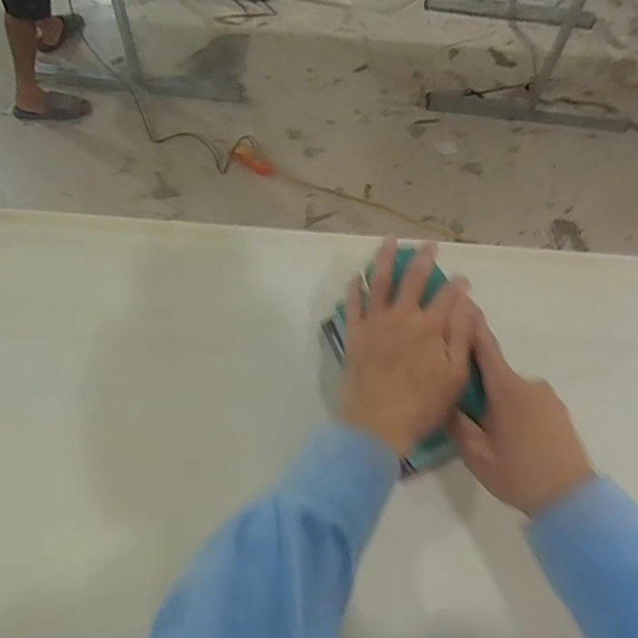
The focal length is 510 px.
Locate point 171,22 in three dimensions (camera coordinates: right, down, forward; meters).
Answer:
(-0.628, -1.262, 2.189)

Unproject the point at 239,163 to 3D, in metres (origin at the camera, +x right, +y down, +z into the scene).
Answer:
(-0.276, -0.540, 1.784)

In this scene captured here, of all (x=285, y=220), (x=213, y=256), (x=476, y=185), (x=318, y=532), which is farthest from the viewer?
(x=476, y=185)

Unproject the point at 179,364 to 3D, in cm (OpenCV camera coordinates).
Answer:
(-16.5, 5.4, 60.8)

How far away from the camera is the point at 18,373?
1.606ft

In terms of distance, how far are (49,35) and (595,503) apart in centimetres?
239.8

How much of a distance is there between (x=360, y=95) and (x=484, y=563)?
2044 mm

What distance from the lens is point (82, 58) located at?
2043 mm

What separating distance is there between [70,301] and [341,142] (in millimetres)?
1600

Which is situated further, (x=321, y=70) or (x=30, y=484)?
(x=321, y=70)

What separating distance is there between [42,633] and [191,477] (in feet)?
0.638

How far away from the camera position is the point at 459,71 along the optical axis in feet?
7.491

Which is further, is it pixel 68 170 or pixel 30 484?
pixel 68 170

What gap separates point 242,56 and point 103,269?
67.77 inches

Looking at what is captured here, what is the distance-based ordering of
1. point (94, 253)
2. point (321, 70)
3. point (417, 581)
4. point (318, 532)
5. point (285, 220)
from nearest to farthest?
point (318, 532) < point (417, 581) < point (94, 253) < point (285, 220) < point (321, 70)

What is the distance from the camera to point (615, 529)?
304 millimetres

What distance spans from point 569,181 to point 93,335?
6.514 ft

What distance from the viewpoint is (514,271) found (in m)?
0.652

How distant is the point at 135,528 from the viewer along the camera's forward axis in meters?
0.504

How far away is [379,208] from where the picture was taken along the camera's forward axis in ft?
5.631

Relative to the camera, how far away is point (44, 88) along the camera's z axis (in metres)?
1.809

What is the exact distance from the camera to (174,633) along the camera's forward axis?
0.856 ft
